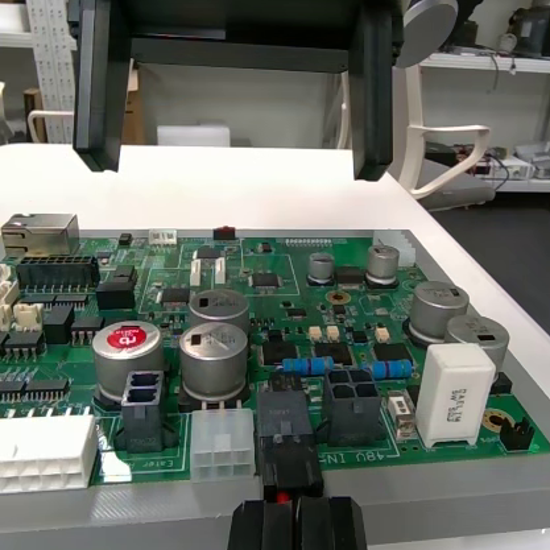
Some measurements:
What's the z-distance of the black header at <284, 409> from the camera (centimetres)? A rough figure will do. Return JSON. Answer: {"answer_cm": 12}
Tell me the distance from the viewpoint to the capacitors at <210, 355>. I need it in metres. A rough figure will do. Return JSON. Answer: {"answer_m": 0.13}
